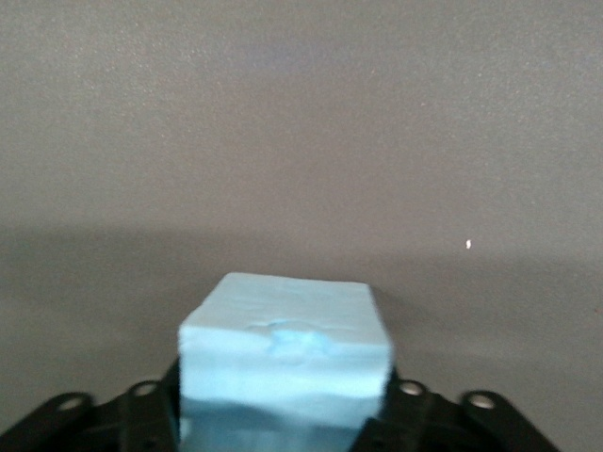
Can you tell how far the blue block located at (285,363) is from the camera? Measure in cm. Just the number.
10.1
Could you figure out which of point (454,394) and point (309,327) is farther away?
point (454,394)
Calculate the distance from the blue block located at (285,363) to point (309,327). Measure in cm. Just the number.
1.3
Depth of point (39,284) from the viewer? Measure in cm. Just the number.
16.1
If I'm looking through this camera, how far away is point (54,416)? Measure in cm. Just the number.
10.0
Could you estimate how far point (366,58) is from the camera? Measure in cm. Just the number.
14.4
